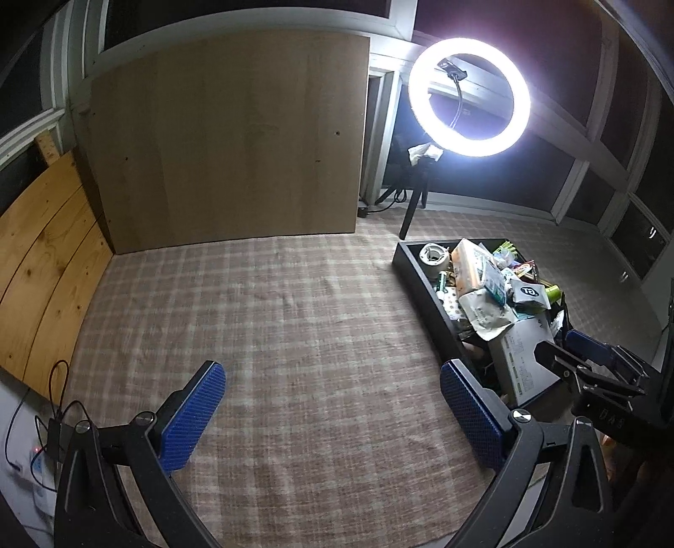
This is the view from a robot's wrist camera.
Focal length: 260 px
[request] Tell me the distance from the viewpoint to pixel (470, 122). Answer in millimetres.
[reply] About 394 mm
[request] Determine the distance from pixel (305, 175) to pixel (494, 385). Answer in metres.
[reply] About 0.483 m
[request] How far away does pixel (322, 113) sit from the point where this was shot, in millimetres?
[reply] About 383 mm
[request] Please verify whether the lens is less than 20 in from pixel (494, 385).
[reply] Yes
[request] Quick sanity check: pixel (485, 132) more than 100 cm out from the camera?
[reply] No
